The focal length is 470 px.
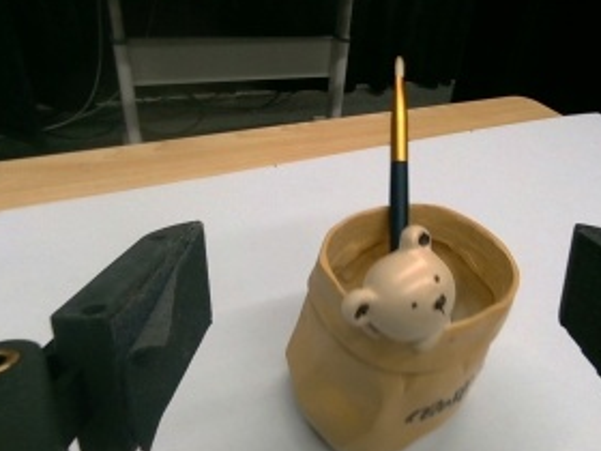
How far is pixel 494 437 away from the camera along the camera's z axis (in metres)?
0.196

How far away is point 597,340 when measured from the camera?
8.4 cm

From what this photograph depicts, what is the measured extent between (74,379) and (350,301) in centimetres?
7.7

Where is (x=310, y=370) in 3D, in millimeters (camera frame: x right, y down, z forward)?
(4, 56, 180)

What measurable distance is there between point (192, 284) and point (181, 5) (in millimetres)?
1600

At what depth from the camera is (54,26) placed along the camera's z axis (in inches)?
61.84

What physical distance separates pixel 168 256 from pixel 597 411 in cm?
22.2

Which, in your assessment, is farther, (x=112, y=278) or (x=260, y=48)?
(x=260, y=48)

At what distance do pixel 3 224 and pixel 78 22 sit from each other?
60.70 inches

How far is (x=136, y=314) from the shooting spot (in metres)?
0.071

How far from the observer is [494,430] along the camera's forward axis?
0.652 feet

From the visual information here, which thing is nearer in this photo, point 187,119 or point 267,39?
point 267,39

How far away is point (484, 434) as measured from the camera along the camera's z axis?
7.77 inches

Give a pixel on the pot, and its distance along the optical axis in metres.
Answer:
(402, 333), 0.131 metres

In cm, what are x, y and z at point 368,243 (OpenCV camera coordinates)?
(2.9, 0.8, 19.6)

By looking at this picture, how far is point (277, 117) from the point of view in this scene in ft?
6.732

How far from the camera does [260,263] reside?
27.7 cm

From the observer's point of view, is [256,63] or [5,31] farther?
[256,63]

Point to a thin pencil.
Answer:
(398, 149)
